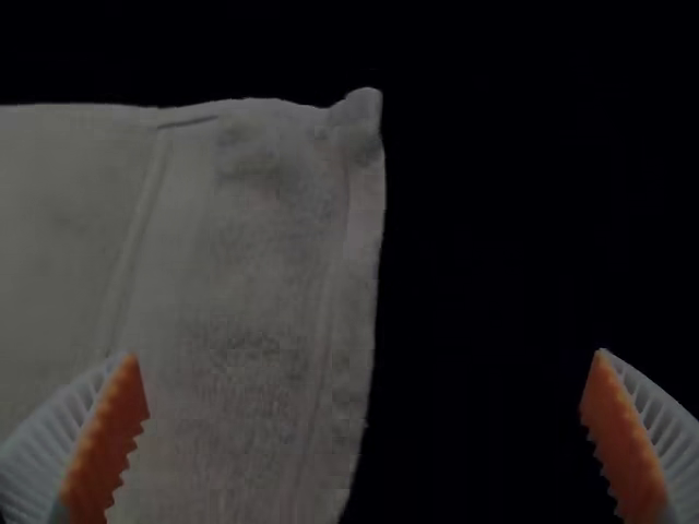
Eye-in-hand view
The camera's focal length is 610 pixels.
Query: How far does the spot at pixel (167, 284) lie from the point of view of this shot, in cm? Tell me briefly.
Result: Looks like 18.4 cm.
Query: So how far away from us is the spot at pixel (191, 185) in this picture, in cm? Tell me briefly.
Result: Estimated at 19.6 cm.
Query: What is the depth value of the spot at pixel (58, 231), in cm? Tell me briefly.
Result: Looks like 19.7 cm.
